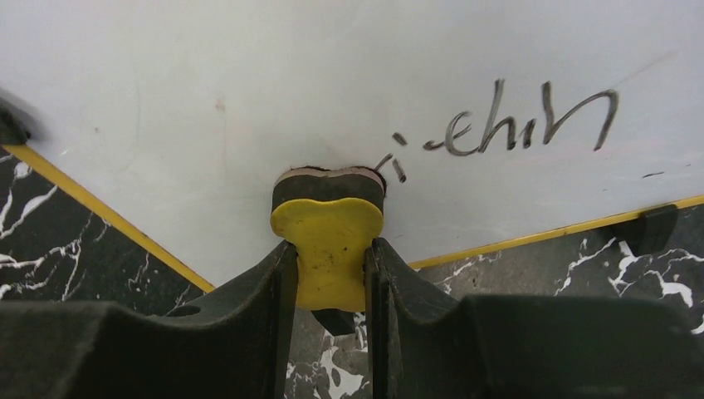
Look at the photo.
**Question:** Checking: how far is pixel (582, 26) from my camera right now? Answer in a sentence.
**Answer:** The distance from the camera to pixel (582, 26) comes out to 95 mm.

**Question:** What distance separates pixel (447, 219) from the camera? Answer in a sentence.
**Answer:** The camera sees pixel (447, 219) at a depth of 151 mm.

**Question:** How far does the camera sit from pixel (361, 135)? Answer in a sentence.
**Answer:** Pixel (361, 135) lies at roughly 114 mm from the camera.

